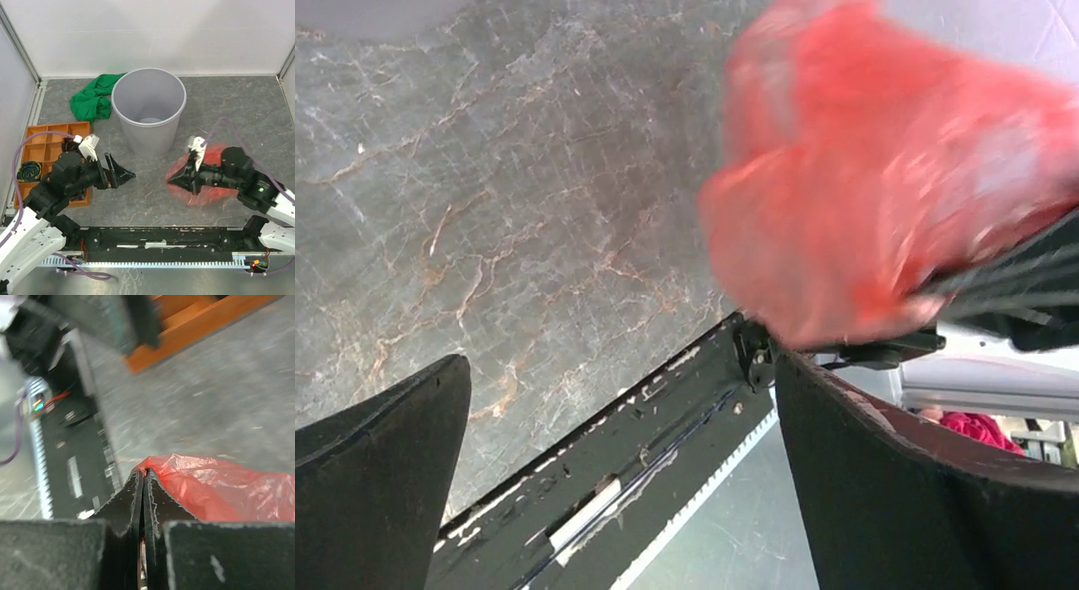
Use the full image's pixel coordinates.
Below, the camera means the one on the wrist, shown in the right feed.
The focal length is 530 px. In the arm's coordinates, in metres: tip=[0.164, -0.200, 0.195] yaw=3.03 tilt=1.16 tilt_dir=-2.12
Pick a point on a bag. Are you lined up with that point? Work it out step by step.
Bag: at (884, 172)
Where the gripper would land if it went straight down: (379, 358)
Error right in the picture ≈ 0.121 m
Error up in the picture ≈ 0.075 m
Picture right, in the arm's axes = (cos(yaw), sin(yaw)) = (cos(3.03), sin(3.03)) = (-0.994, 0.111)
Picture up, in the arm's axes = (-sin(yaw), cos(yaw)) = (-0.111, -0.994)
Move = error right × picture right + error up × picture up = 0.121 × (-0.994, 0.111) + 0.075 × (-0.111, -0.994) = (-0.129, -0.061) m
New position = tip + move = (0.164, -0.200) + (-0.129, -0.061) = (0.035, -0.261) m
Length of the move = √((-0.129)² + (-0.061)²) = 0.143 m
Lined up (within 0.02 m)? 0.143 ≥ 0.02, so no
